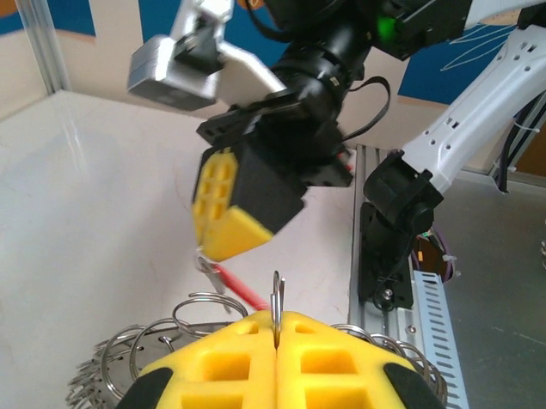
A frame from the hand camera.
The actual distance between the spot at column 375, row 332 and the spot at column 357, row 299 is close to 47 millimeters.
When the spot at column 357, row 299 and the spot at column 125, row 139 are compared by camera distance, the farther is the spot at column 125, row 139.
Subtracting the depth of the spot at column 210, row 310 from that of the spot at column 260, row 257 gives 72 millimeters.
The z-distance from the camera to the spot at column 145, row 84 is 175 millimeters.
The spot at column 224, row 52 sits 180 millimeters from the camera.
In camera coordinates, the spot at column 375, row 332 has a depth of 408 millimeters.
